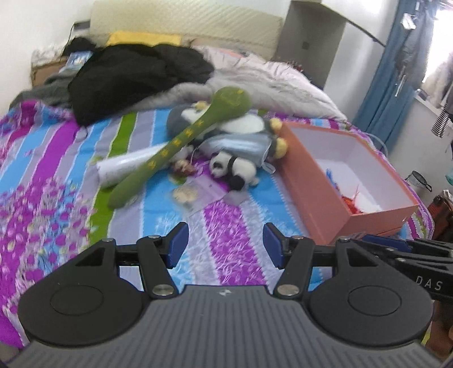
**Question:** If this photo were turned upside down, which would then appear lower in it: the panda plush near (239,171) or the long green plush near (232,102)?
**Answer:** the long green plush

**Question:** In image pixels, stepping by dx = x of the long green plush near (232,102) minus x of the white roll moves you which way, left or right?
**Answer:** right

**Question:** After rotating the photo 90 degrees clockwise, is the white roll lower or higher than the panda plush near (239,171)?
**Answer:** higher

